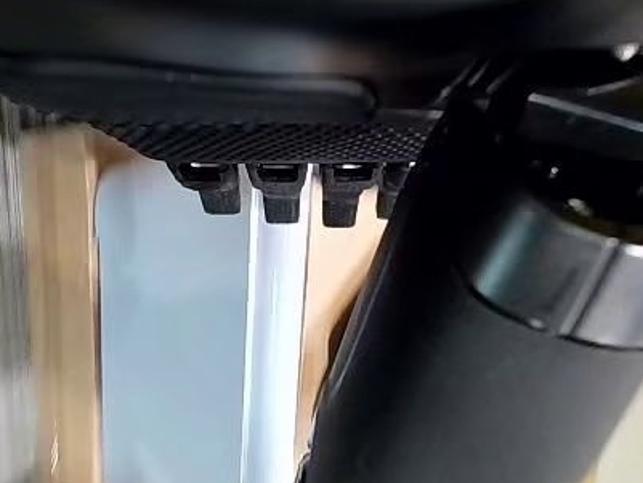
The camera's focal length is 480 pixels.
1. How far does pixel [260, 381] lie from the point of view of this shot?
10.3 in
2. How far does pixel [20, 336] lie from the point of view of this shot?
23.0 in
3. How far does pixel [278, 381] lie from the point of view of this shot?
10.2 in
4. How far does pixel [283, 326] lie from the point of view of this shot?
9.9 in
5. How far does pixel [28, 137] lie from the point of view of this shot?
22.1 in
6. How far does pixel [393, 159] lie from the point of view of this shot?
4.4 in
